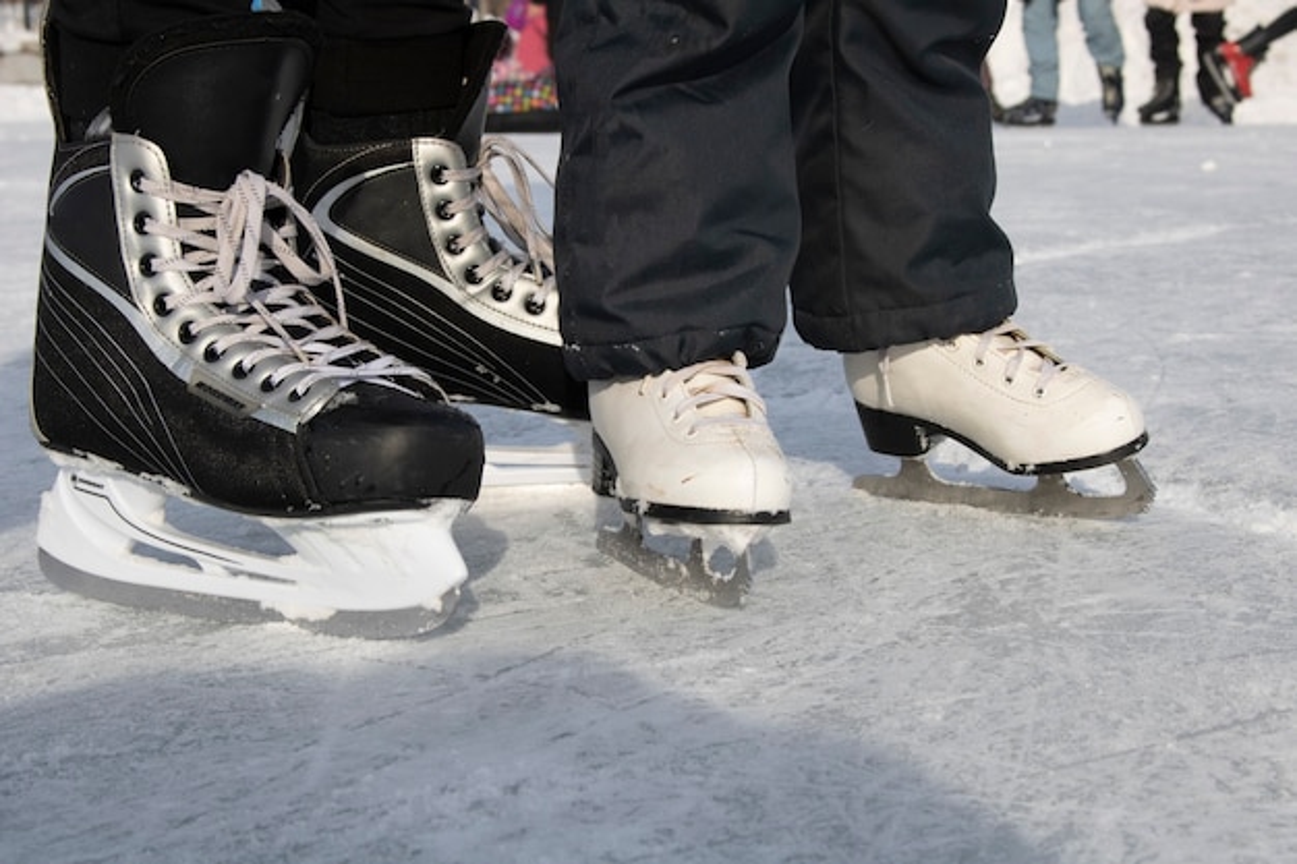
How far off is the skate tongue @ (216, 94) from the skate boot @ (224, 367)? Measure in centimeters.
14
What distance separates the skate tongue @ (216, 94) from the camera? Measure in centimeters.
130
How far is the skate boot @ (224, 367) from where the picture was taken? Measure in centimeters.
129
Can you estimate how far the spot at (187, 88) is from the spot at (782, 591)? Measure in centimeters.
39
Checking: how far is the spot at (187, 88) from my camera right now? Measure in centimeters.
129
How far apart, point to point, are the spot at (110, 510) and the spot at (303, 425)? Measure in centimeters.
15
